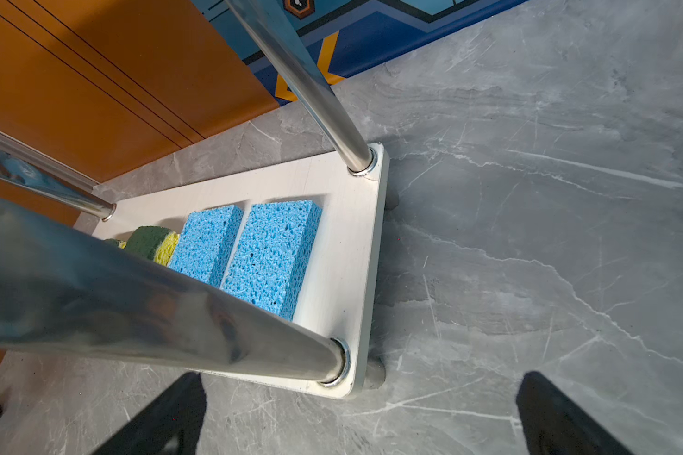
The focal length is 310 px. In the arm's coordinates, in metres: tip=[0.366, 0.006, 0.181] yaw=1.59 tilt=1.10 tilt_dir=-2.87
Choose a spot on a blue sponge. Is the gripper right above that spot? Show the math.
Blue sponge: at (266, 275)
Going straight down, the gripper lands at: (468, 407)
Error right in the image ~ -0.133 m
Error up in the image ~ 0.090 m
Image right, in the arm's axes = (cos(yaw), sin(yaw)) = (cos(1.59), sin(1.59)) = (-0.019, 1.000)
Image up, in the arm's axes = (-sin(yaw), cos(yaw)) = (-1.000, -0.019)
Move = error right * image right + error up * image up = -0.133 * (-0.019, 1.000) + 0.090 * (-1.000, -0.019) = (-0.087, -0.135) m
Goal = tip + move = (0.366, 0.006) + (-0.087, -0.135) = (0.279, -0.129) m
Distance to move = sqrt((-0.087)**2 + (-0.135)**2) = 0.161 m
Lined up (within 0.02 m)? 0.161 >= 0.02, so no
